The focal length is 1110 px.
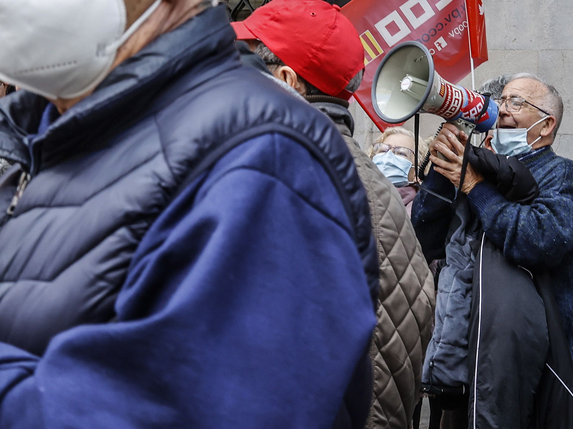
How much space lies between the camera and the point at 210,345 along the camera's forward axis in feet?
4.31

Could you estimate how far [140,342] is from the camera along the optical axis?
130cm

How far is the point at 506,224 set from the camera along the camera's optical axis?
4.19 metres

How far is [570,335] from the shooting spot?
14.6 ft

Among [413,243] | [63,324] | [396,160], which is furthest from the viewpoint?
[396,160]

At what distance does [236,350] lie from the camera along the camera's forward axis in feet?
4.35

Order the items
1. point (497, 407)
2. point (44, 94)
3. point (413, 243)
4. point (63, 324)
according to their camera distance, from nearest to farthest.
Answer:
point (63, 324), point (44, 94), point (413, 243), point (497, 407)

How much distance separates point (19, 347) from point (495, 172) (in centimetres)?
297

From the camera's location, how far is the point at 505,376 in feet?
13.6

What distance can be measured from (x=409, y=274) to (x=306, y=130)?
1722 millimetres

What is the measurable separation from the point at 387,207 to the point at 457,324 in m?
1.40

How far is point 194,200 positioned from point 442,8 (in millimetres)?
4176

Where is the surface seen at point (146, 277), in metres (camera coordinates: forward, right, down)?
(1.37, -0.16, 0.07)

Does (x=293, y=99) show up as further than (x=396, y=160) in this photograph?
No

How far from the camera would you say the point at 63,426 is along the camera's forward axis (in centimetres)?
130

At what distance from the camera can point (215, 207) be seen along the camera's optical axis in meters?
1.36

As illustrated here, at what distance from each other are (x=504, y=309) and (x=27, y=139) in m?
2.82

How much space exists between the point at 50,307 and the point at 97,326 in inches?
6.7

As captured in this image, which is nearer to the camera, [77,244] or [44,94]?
[77,244]

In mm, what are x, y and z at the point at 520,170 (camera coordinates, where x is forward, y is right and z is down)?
(4238, 908, -171)

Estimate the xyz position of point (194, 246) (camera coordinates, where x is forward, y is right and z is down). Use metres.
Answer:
(1.36, -0.11, 0.04)

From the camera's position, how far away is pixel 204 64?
1651 millimetres

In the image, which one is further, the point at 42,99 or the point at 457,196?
the point at 457,196
